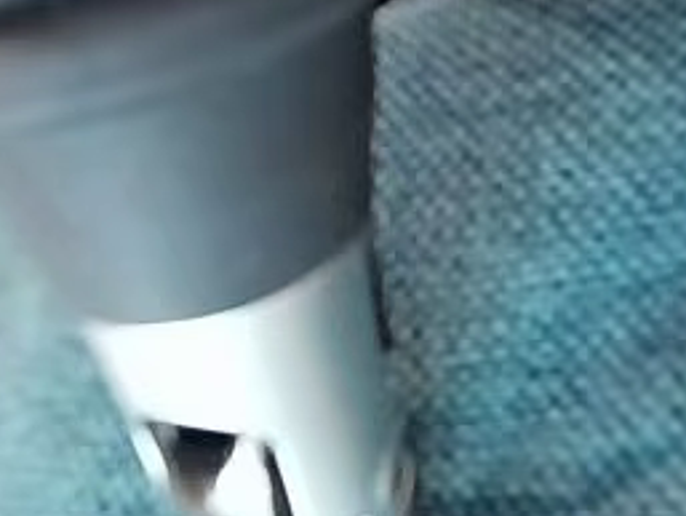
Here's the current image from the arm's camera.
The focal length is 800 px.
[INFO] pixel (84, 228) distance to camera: 6.8 centimeters
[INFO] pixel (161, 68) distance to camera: 6.1 centimeters
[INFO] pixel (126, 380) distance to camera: 7.7 centimeters
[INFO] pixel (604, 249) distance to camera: 9.4 centimeters
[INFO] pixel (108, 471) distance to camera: 11.2 centimeters
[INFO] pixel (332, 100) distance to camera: 7.0 centimeters
